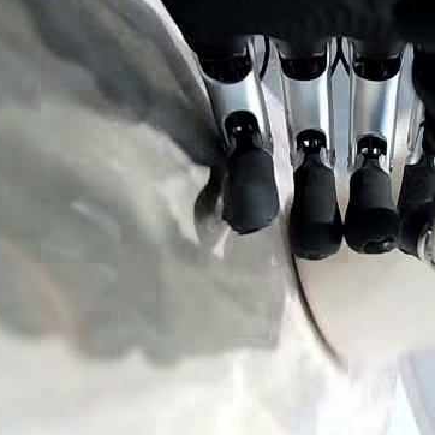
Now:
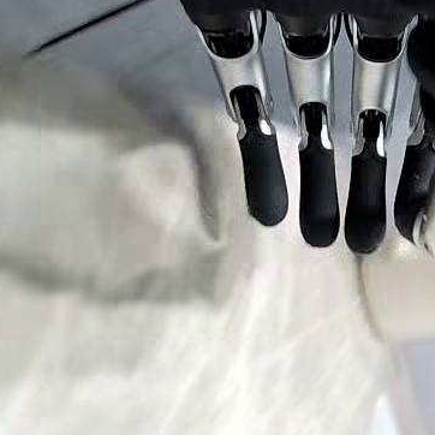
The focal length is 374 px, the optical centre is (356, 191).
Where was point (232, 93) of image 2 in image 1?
moved
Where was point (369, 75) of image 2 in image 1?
moved
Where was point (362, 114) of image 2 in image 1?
moved
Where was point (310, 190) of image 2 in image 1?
moved
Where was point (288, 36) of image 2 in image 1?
on the gripper
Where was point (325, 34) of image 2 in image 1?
on the gripper
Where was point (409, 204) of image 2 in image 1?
on the gripper
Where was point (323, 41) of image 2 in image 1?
on the gripper
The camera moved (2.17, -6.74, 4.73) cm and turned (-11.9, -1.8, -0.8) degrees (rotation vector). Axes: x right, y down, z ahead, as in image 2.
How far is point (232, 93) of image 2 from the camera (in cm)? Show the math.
Same point in image 1: it moved, so can't triangulate
Depth ~ 12.4 cm
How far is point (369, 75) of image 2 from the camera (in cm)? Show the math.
Same point in image 1: it moved, so can't triangulate
Depth ~ 12.4 cm
